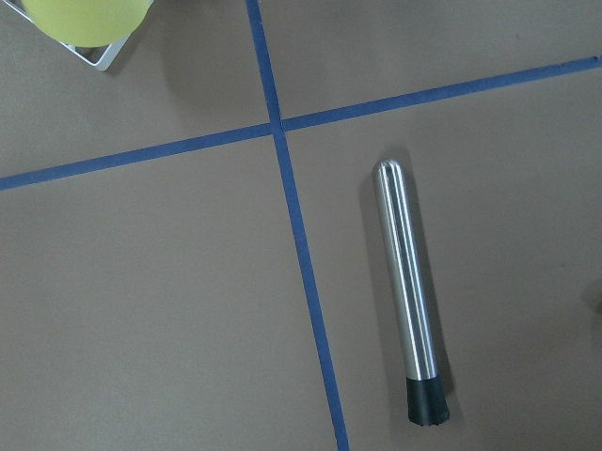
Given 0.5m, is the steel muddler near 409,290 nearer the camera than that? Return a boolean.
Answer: True
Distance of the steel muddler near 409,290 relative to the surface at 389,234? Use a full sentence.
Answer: Measured in 3D, the distance from the surface at 389,234 to the steel muddler near 409,290 is 47mm.
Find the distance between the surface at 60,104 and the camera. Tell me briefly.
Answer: The surface at 60,104 sits 352mm from the camera.
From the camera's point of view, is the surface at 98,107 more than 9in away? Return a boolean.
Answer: True
